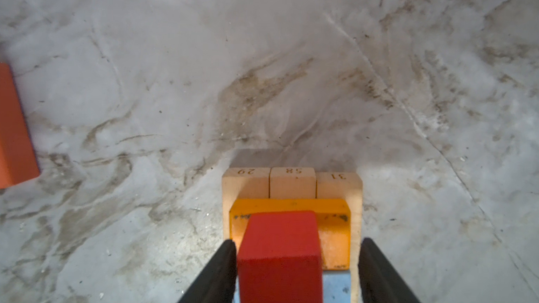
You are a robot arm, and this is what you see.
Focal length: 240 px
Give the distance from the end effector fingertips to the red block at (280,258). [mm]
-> 17 millimetres
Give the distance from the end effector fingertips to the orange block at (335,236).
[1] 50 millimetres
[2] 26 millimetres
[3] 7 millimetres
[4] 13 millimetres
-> 2
